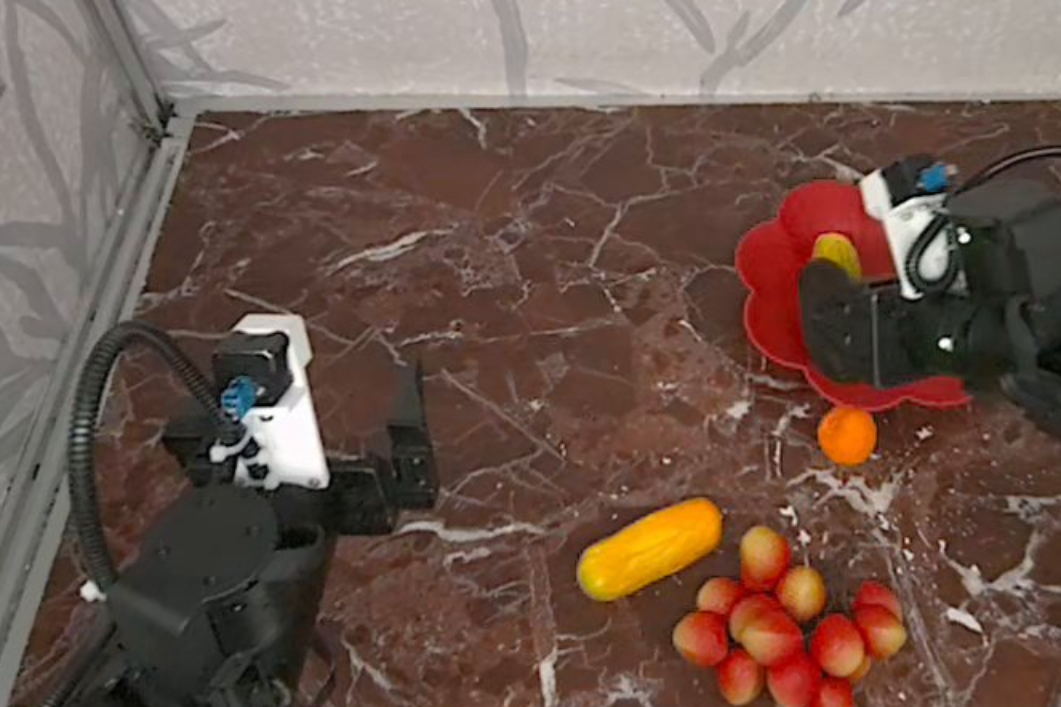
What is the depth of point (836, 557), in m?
0.92
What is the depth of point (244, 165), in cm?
119.0
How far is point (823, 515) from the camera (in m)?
0.95
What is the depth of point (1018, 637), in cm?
88.7
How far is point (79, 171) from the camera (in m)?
1.15
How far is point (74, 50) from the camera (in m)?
1.14
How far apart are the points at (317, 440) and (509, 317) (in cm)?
46.8
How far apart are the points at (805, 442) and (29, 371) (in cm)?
69.6
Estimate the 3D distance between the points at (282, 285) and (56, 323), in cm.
22.1
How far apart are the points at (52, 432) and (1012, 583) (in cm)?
82.8
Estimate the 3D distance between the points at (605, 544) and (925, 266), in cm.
33.7
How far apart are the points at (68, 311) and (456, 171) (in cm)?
38.9
